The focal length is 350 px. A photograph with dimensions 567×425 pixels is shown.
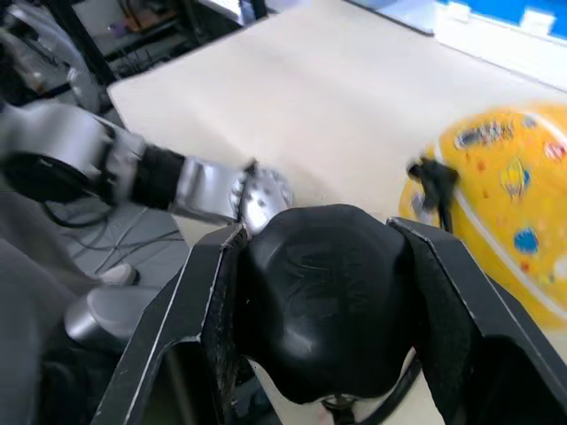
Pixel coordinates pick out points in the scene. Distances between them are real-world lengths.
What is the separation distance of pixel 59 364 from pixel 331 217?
0.40m

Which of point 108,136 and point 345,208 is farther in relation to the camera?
point 108,136

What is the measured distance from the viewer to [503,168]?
221 millimetres

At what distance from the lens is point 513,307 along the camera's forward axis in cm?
6.1

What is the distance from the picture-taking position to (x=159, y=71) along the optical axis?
70.9 cm

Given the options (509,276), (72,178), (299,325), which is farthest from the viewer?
(72,178)

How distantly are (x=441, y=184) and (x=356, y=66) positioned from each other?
0.42 meters

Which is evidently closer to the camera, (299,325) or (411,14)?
(299,325)

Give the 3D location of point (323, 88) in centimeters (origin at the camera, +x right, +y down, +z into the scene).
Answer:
(6.4, -19.7, 56.1)

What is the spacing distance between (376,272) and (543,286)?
0.20m

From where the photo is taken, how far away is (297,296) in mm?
74

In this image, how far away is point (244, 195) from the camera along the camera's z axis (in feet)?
1.06

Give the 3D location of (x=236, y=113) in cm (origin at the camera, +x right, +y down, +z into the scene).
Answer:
(-7.6, -15.5, 56.3)

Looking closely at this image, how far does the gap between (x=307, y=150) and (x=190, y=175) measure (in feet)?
0.66

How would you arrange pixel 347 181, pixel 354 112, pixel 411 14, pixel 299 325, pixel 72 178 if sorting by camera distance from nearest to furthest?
pixel 299 325 → pixel 72 178 → pixel 347 181 → pixel 354 112 → pixel 411 14

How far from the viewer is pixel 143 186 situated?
0.31 metres

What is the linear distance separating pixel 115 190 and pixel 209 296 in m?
0.28

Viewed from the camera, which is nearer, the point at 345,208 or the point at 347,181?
the point at 345,208

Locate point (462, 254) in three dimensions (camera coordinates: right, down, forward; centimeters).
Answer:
(3.7, 0.9, 7.1)

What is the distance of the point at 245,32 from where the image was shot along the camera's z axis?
2.441 ft

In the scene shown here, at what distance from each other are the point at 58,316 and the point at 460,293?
0.52 meters

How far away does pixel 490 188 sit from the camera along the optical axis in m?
0.22

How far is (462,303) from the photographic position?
0.201 feet
